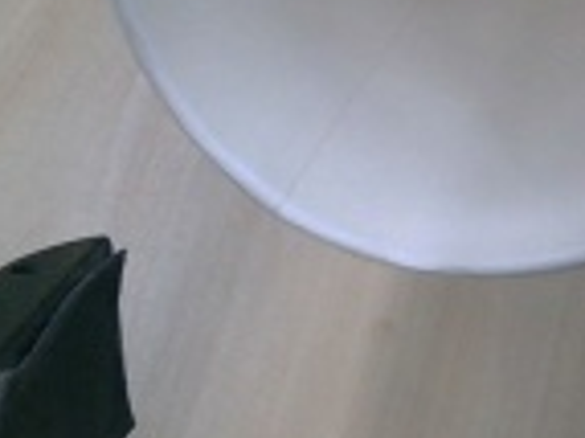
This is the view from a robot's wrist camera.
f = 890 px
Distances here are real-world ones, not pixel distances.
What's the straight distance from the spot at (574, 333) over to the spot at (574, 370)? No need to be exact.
9 millimeters.

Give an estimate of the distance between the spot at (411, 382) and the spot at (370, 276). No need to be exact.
28 millimeters.

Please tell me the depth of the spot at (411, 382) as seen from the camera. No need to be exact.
215 millimeters.

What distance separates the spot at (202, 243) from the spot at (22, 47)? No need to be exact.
74 millimeters.

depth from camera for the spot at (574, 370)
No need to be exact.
215 millimeters.

